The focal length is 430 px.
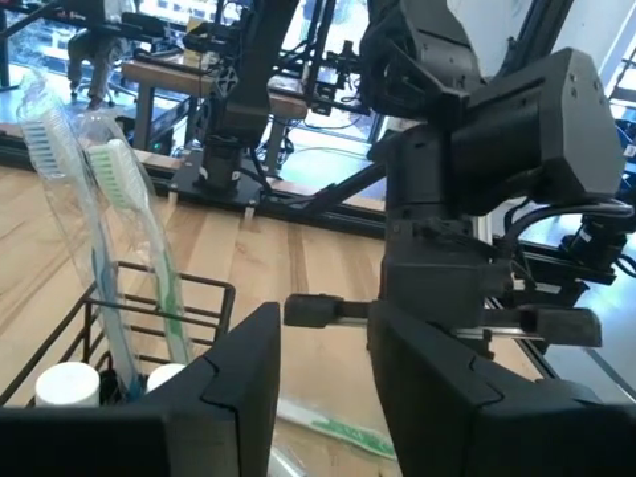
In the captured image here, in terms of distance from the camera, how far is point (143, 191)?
0.583 ft

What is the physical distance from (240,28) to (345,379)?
406mm

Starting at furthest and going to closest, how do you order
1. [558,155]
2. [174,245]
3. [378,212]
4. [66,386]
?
1. [378,212]
2. [174,245]
3. [558,155]
4. [66,386]

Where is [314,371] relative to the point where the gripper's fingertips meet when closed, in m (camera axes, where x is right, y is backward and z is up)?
(-0.006, -0.240, -0.089)

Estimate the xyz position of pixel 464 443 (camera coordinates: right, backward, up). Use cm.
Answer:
(2.1, -6.3, -3.0)

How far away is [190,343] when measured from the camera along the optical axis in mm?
229

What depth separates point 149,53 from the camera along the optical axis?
1.849 m

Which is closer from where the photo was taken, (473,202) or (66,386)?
(66,386)

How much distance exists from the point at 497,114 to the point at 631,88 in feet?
15.118

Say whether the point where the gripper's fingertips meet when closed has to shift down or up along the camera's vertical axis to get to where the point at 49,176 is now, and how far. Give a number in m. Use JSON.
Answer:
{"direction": "up", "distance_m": 0.046}

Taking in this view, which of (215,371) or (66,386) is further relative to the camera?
(66,386)

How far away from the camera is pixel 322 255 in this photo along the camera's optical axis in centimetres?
54.7

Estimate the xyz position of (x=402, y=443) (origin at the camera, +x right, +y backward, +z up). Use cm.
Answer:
(1.7, -8.6, -4.1)

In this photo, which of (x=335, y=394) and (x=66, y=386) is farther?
(x=335, y=394)

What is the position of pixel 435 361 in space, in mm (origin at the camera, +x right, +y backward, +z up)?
(20, -73, -21)

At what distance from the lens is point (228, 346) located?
0.077 m

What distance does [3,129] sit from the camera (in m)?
0.625

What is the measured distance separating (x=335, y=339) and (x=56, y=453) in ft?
1.215

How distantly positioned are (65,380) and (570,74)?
26.4 cm

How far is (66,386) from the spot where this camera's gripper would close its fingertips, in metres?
0.113

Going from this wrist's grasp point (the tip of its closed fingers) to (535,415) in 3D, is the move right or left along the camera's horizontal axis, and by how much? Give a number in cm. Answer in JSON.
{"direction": "right", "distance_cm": 2.2}

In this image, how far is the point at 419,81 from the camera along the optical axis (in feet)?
0.857

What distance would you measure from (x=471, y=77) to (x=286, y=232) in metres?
0.345

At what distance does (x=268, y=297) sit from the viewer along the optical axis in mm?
430

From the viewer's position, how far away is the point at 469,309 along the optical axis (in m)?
0.220

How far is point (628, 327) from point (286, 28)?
2.796 metres

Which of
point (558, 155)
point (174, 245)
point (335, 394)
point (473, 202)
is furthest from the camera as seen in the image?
point (174, 245)
